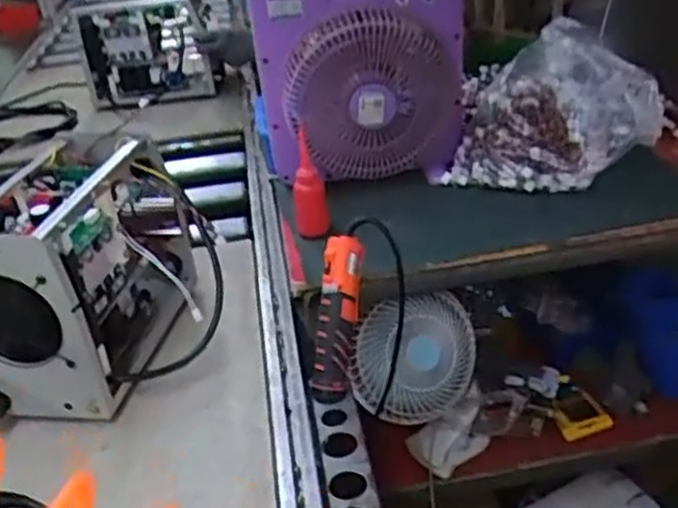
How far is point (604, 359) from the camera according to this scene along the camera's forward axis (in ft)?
4.93

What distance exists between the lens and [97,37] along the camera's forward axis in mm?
1892

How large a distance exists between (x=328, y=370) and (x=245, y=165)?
2.488 feet

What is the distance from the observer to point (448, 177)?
1252 millimetres

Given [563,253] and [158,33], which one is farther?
[158,33]

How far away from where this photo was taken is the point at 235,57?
6.440 ft

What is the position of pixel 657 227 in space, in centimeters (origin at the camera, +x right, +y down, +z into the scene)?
(44.2, -3.7, 105.5)

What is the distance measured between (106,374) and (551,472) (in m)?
0.79

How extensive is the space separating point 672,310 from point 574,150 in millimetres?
441

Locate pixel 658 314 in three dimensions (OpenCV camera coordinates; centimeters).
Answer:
(59.9, 11.3, 142.4)

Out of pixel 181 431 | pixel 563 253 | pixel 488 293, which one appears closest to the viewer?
pixel 181 431

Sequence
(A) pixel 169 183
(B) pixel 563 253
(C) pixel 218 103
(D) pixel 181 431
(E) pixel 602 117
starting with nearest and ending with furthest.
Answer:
1. (D) pixel 181 431
2. (A) pixel 169 183
3. (B) pixel 563 253
4. (E) pixel 602 117
5. (C) pixel 218 103

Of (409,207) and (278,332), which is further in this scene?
(409,207)

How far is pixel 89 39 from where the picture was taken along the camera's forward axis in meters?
1.90

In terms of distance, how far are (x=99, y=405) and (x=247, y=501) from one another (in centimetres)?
21.7

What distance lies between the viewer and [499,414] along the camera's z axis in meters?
1.28

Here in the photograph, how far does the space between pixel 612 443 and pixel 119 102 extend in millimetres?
1375

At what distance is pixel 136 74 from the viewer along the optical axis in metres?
1.91

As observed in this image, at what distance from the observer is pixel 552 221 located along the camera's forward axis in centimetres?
113.4

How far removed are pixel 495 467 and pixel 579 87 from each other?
64.1 centimetres

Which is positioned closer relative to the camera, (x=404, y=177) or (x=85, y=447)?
(x=85, y=447)

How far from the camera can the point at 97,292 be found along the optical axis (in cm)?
89.5

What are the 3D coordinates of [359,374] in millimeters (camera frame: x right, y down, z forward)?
(31, 183, 1164)
